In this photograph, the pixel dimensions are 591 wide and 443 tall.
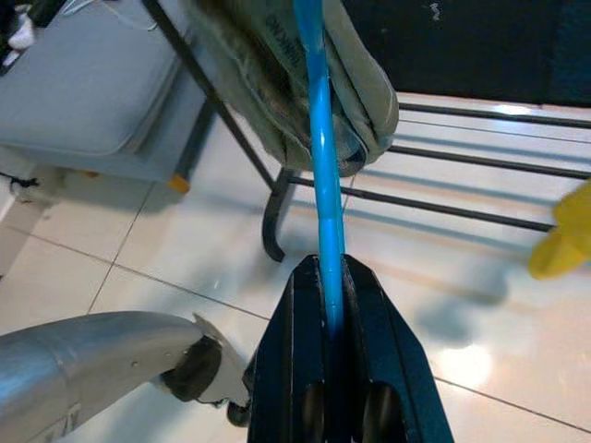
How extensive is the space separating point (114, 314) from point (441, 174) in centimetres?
70.7

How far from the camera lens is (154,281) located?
92.5 cm

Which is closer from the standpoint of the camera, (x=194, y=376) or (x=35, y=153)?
(x=194, y=376)

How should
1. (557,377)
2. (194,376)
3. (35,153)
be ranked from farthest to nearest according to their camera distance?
(35,153) → (557,377) → (194,376)

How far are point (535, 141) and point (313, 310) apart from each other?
0.902 m

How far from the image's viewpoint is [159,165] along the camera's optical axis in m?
0.800

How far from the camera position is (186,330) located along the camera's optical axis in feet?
1.479

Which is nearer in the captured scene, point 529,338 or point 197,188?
point 529,338

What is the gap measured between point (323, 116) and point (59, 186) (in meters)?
1.226

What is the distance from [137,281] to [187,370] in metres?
0.563

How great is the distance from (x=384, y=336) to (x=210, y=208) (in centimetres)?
93.3

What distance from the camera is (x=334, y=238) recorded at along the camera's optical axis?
0.091m

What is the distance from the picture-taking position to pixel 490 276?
72.1cm

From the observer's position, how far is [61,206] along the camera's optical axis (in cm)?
109.9

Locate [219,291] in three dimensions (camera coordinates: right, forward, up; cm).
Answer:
(-17.5, 87.4, -17.2)

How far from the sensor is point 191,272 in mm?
913

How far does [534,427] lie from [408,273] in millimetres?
324

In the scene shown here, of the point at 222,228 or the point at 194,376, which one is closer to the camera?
the point at 194,376

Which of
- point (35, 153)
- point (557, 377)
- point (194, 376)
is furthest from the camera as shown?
point (35, 153)

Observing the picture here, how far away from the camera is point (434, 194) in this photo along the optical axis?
815 millimetres

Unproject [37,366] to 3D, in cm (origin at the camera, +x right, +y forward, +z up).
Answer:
(-19.8, 28.7, -11.5)

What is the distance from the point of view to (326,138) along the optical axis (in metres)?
0.104

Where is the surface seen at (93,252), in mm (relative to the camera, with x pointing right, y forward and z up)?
(-544, 1008, -93)
